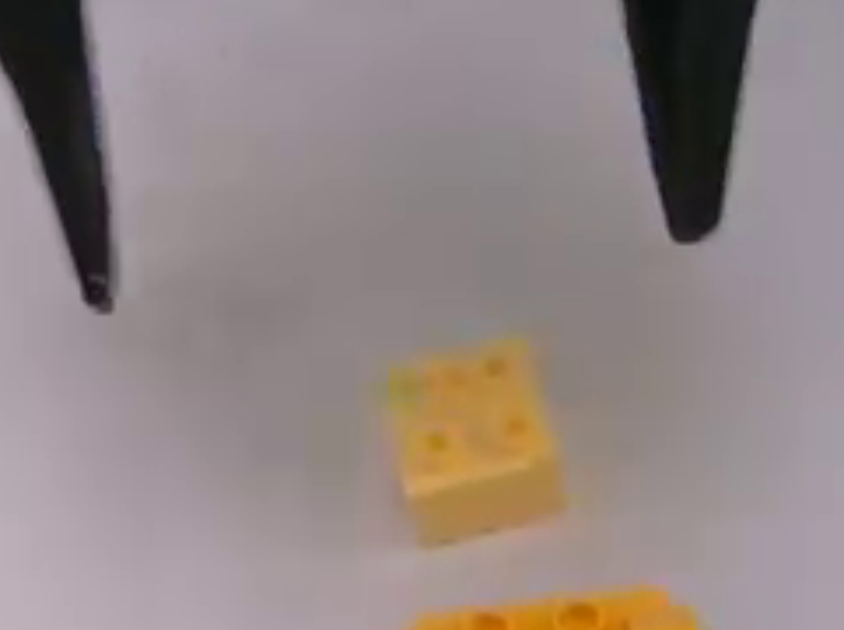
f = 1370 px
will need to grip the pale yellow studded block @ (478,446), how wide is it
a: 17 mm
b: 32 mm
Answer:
b
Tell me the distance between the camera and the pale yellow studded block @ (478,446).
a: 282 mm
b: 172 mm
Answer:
a
